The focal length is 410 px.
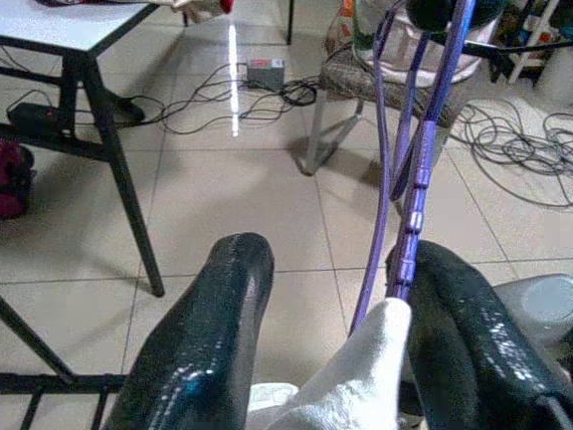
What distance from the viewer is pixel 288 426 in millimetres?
71

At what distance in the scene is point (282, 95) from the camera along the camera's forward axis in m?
1.592

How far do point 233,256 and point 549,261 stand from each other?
4.385 feet

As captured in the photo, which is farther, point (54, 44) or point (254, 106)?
point (254, 106)

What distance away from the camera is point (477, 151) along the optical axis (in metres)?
1.449

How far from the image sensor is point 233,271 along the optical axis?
0.076 m

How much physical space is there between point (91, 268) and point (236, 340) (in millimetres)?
1102

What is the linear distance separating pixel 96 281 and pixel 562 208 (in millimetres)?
1414

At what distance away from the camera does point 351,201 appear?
126.1 cm

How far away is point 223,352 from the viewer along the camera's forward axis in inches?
2.40

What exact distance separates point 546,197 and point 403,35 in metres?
0.793

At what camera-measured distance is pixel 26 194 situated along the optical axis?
1.127 meters

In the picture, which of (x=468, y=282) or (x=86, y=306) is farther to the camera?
(x=86, y=306)

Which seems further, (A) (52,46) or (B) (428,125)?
(A) (52,46)

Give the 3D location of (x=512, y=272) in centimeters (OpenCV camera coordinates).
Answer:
(64.1, 16.2, 113.0)

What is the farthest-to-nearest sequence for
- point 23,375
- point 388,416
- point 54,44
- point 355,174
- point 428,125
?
point 355,174 → point 23,375 → point 54,44 → point 428,125 → point 388,416

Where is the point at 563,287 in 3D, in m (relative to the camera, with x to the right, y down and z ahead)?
(0.265, 0.069, 0.380)

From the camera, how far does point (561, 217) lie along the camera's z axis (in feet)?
4.163

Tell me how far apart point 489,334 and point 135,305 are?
102.6 centimetres

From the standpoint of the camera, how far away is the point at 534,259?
3.818 ft

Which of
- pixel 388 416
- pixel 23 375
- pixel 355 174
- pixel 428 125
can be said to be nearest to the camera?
pixel 388 416

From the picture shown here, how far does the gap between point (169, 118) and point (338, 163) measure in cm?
62.8

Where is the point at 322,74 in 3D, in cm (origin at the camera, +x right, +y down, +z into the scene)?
(9.7, -37.6, 107.5)
